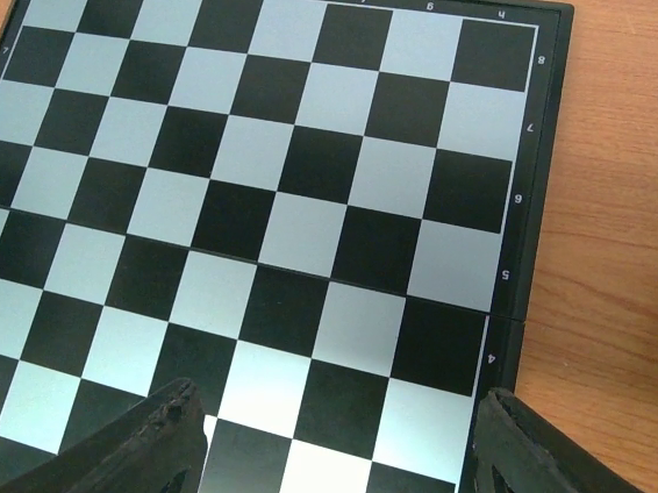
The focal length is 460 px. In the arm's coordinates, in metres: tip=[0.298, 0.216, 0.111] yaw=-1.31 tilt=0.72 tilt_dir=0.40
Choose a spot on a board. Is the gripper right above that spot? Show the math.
Board: at (262, 187)
Where the gripper would land: (373, 380)
Offset right in the image ≈ -0.046 m
Offset up in the image ≈ 0.081 m
Image right, in the arm's axes = (cos(yaw), sin(yaw)) = (cos(-1.31), sin(-1.31)) = (0.258, -0.966)
Image up, in the arm's axes = (-sin(yaw), cos(yaw)) = (0.966, 0.258)
Move = offset right · image right + offset up · image up = -0.046 · (0.258, -0.966) + 0.081 · (0.966, 0.258) = (0.066, 0.065) m
Target = tip + move = (0.298, 0.216) + (0.066, 0.065) = (0.364, 0.281) m
Length of the move = √(0.066² + 0.065²) = 0.093 m
Lined up (within 0.02 m)? 0.093 ≥ 0.02, so no
